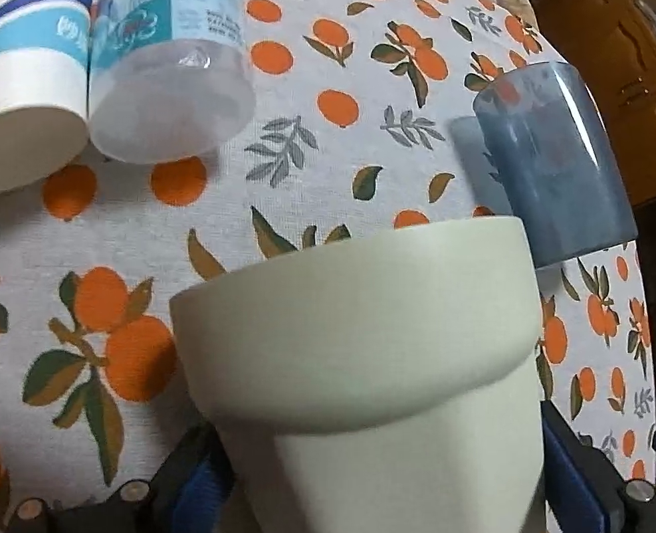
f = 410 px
Estimate depth: pixel (459, 425).
A. 33 mm B. 17 mm C. 120 mm D. 63 mm
=> D
Ranking pixel (432, 524) and pixel (607, 4) by distance from the camera, which comes out farther?
A. pixel (432, 524) B. pixel (607, 4)
=> B
From pixel (302, 64), how far is pixel (459, 425)?
A. 243 mm B. 348 mm C. 170 mm D. 119 mm
=> C
Is pixel (302, 64) less than 300 mm out from the lens?
A. No B. Yes
=> B
Give me the range from the camera to pixel (575, 82).
A. 286 mm B. 165 mm
=> B
What depth would a depth sensor at the camera report for pixel (567, 440)?
A. 364 mm B. 129 mm C. 77 mm D. 217 mm
=> C
